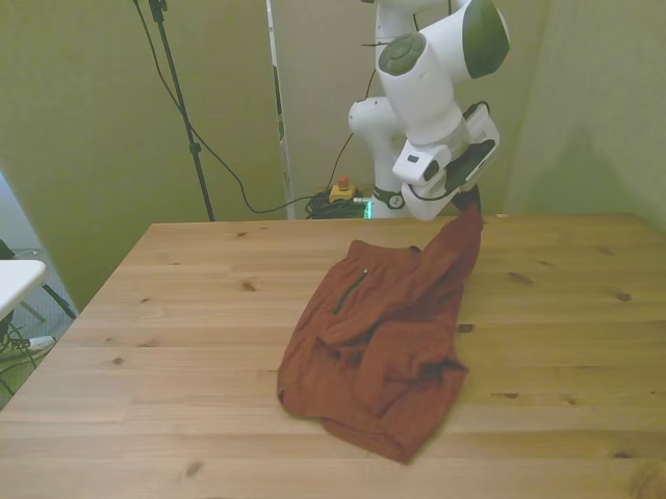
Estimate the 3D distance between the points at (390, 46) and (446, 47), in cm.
8.6
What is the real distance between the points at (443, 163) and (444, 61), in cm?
14.5
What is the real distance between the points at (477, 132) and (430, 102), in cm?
14.7
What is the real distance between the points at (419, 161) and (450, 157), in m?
0.045
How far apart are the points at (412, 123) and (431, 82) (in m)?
0.063
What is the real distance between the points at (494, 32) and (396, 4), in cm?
26.2
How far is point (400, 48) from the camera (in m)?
0.549
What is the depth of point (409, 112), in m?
0.573
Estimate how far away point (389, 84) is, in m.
0.555
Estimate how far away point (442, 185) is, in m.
0.666
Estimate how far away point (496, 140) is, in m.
0.698
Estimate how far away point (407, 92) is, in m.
0.548
